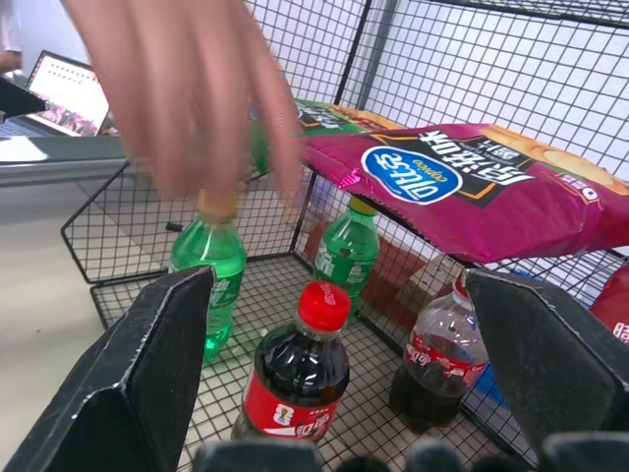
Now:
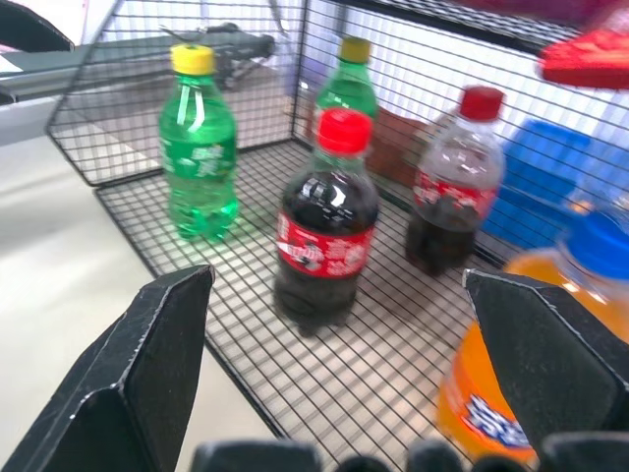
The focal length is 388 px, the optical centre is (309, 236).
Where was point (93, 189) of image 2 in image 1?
[91, 287]
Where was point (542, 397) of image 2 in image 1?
on the gripper
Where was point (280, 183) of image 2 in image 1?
[274, 301]
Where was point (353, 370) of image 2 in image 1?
out of view
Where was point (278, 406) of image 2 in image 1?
out of view
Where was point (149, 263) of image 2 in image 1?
hidden
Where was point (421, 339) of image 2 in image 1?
out of view
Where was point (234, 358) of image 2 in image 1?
out of view
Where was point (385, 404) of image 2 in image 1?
out of view
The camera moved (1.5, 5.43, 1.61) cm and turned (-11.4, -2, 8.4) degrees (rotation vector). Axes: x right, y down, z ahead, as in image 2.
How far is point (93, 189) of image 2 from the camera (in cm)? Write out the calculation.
Same point in image 1: (91, 287)
Lens distortion: small
Corrected for the turn = (91, 287) rotated by (11.4, 2, -8.4) degrees = (115, 239)
Disparity in y = 239 − 189 = 50 px
Pixels from centre = 239 − 236 = 3 px
Depth = (focal length × move down − pixels from centre × move ahead) / disparity = (388 × 5.43 − 3 × 1.61) / 50 = (2106.84 − 4.83) / 50 = 2102.01 / 50 = 42.0 cm
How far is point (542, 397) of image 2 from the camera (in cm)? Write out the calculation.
Same point in image 1: it moves with the camera, so can't triangulate
Depth by eye ≈ 7.4 cm
